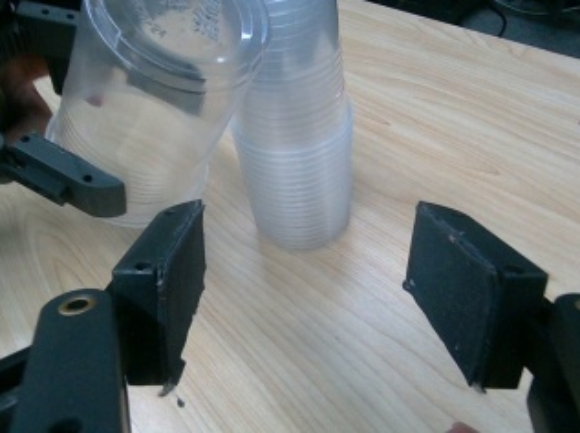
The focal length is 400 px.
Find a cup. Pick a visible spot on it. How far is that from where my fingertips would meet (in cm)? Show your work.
Where the fingertips would meet: pixel (299, 236), depth ~ 11.2 cm
Cup: pixel (167, 50), depth ~ 10.5 cm
Ahead = object depth - fingertip depth = 10.5 - 11.2 = -0.7 cm
Right of the fingertips ~ -3.6 cm
Down from the fingertips ~ -5.0 cm
Total distance = sqrt(ahead**2 + right**2 + down**2) = sqrt((-0.7)**2 + (-3.6)**2 + (-5.0)**2) = 6.2 cm
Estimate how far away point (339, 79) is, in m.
0.200
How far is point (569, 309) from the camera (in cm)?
6.5
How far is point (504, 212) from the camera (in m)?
0.277
